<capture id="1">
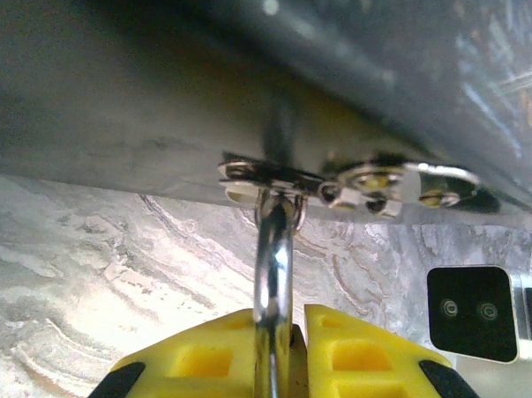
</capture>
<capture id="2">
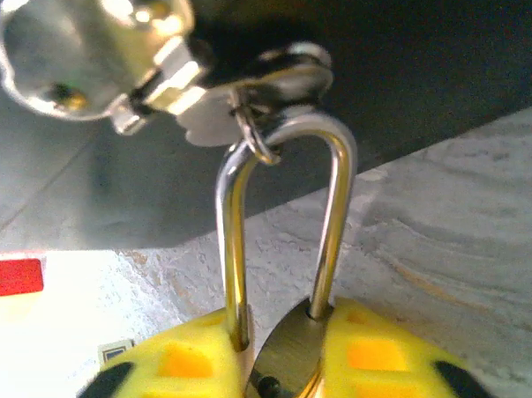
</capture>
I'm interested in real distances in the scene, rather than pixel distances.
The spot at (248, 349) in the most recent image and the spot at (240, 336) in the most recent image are 0.2 inches apart.
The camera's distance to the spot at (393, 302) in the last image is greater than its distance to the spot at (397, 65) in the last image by 1.1 inches.
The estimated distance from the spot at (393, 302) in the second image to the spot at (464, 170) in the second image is 1.5 inches.
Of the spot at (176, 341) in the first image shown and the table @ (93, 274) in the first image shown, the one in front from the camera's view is the spot at (176, 341) in the first image shown.
